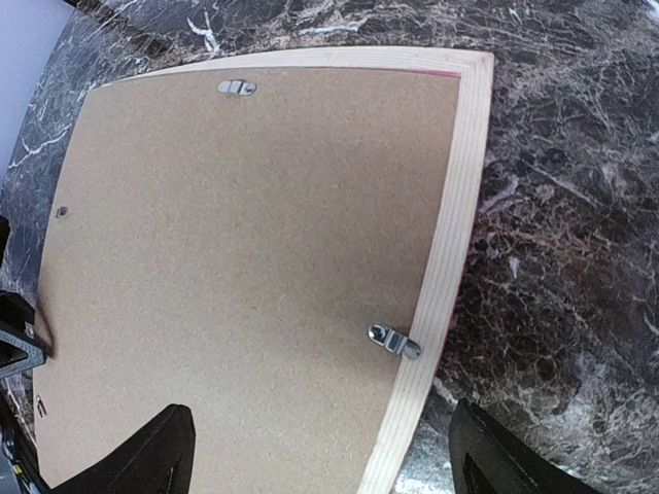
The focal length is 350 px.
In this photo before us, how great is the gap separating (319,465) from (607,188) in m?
0.185

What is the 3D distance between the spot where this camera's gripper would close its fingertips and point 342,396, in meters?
0.056

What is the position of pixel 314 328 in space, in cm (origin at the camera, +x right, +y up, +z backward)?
(-0.3, -3.7, -15.7)

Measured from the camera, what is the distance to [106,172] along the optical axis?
24.1cm

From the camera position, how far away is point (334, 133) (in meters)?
0.166

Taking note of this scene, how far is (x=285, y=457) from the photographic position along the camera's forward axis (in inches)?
5.97

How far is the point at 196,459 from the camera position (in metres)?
0.174

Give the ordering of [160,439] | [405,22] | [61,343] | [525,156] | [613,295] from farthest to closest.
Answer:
[61,343] > [405,22] > [525,156] > [613,295] > [160,439]

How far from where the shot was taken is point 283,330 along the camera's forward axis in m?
0.162

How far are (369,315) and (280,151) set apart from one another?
9.3 cm

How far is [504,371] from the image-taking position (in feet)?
0.435

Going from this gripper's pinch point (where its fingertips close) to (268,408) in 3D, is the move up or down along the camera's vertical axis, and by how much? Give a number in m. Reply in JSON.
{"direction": "down", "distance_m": 0.027}

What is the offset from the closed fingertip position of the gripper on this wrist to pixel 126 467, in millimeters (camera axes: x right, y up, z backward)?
(-43, 4, 35)

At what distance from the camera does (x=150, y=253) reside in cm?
20.6

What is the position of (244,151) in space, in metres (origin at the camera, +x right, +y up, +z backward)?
(-0.042, 0.053, -0.186)

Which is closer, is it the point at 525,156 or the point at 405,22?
the point at 525,156

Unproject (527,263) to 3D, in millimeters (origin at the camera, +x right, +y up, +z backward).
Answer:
(89, -7, -134)

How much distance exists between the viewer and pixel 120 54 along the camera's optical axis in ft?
1.007

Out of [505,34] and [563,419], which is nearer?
[563,419]

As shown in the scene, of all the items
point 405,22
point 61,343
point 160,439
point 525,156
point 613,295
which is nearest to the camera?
point 160,439

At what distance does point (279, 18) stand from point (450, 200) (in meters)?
0.180

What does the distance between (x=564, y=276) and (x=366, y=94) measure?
126 millimetres

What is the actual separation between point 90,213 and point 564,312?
1.052 ft

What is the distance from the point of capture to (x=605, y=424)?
107 mm

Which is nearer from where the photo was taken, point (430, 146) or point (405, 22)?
point (430, 146)

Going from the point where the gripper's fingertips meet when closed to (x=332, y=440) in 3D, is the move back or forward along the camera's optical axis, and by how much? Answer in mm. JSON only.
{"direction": "forward", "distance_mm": 52}

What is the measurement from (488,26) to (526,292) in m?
0.142
